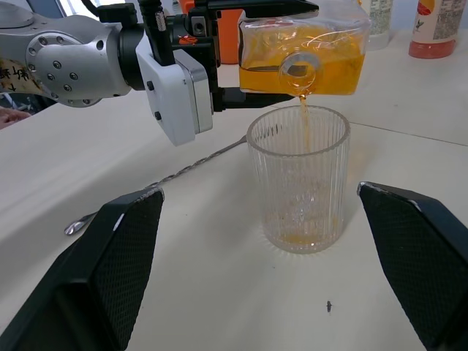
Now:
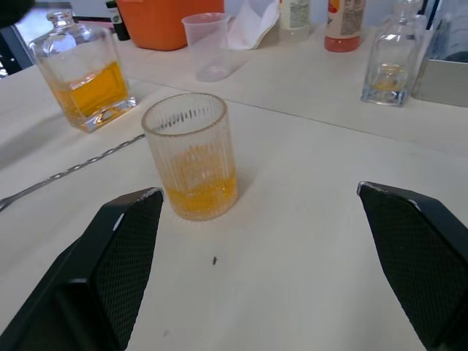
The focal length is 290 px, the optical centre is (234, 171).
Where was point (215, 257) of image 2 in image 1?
[329, 302]
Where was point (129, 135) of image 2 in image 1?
[203, 150]
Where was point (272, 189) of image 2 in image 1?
hidden
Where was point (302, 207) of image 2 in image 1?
hidden
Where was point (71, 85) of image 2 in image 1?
hidden
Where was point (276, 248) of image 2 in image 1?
hidden
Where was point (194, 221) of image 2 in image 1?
[294, 253]
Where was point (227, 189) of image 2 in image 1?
[336, 217]
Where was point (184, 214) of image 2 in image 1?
[282, 244]
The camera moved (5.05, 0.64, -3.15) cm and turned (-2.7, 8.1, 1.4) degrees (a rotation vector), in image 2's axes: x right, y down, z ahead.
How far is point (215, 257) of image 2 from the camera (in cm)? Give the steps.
Match in image 1: (329, 302)
Lens distortion: small
With the camera's turn undone = (329, 302) rotated by (2.7, -8.1, -1.4) degrees = (287, 280)
Disparity in x = 287 − 215 = 72 px
Pixels from centre = 287 − 234 = 53 px
Depth = (focal length × move right − pixels from centre × move ahead) ÷ disparity = (290 × 5.05 − 53 × (-3.15)) ÷ 72 = (1464.5 − (-166.95)) ÷ 72 = 1631.45 ÷ 72 = 22.7 cm
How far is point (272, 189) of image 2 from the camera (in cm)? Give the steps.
Match in image 1: hidden, so can't triangulate
Depth by eye ≈ 27.7 cm
